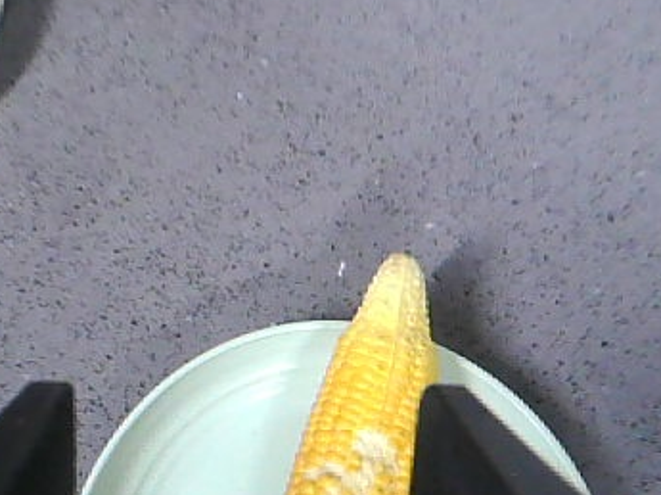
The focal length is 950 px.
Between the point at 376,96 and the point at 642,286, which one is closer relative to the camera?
the point at 642,286

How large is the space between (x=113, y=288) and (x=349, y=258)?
0.102m

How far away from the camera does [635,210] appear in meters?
0.403

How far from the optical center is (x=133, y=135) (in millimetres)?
428

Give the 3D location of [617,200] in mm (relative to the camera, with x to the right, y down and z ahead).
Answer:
(118, -20, 405)

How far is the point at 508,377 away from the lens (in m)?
0.382

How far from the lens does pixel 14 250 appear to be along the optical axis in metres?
0.411

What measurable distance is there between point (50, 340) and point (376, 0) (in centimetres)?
21.6

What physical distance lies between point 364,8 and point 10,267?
202 millimetres

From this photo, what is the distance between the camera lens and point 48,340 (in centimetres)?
39.6

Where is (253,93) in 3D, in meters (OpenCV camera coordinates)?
(-0.035, -0.071, 0.433)

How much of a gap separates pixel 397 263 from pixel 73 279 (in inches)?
5.76

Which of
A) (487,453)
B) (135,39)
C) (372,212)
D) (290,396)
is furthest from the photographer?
(135,39)

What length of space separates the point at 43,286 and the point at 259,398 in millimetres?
110

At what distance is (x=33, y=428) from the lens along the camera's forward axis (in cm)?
9.8

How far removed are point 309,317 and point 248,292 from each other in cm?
2.8

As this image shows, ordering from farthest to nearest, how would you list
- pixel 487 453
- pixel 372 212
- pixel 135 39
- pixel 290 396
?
1. pixel 135 39
2. pixel 372 212
3. pixel 290 396
4. pixel 487 453

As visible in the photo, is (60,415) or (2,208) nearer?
(60,415)

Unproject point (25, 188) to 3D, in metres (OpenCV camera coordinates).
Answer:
(-0.138, -0.026, 0.420)

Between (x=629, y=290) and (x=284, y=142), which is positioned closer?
(x=629, y=290)

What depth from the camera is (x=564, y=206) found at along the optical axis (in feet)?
1.331

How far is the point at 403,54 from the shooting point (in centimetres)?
43.6

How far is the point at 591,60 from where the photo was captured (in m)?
0.429
